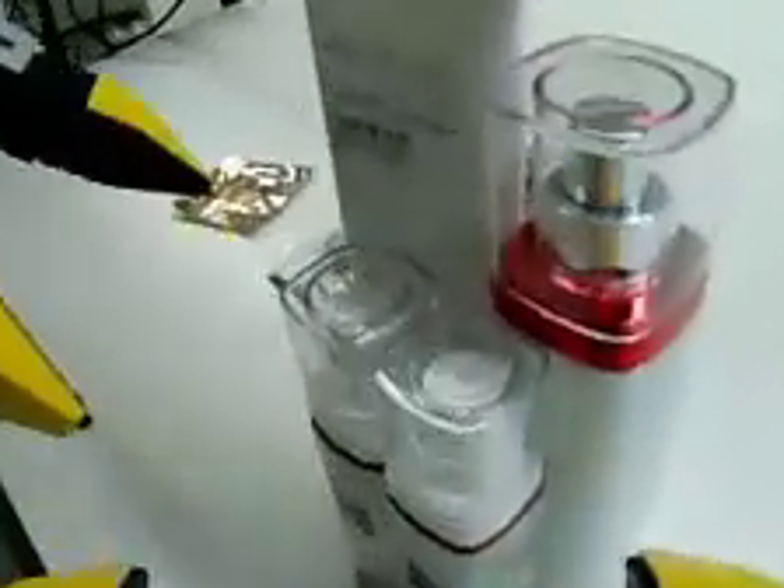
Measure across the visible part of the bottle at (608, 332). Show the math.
Real span ~ 3.5 cm
Edge pixels: (502, 318), (683, 343)
Span in pixels = sqrt((683 - 502)**2 + (343 - 318)**2) = 183 px
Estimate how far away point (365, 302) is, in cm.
15.1
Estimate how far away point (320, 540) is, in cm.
23.3
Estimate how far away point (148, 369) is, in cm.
30.7
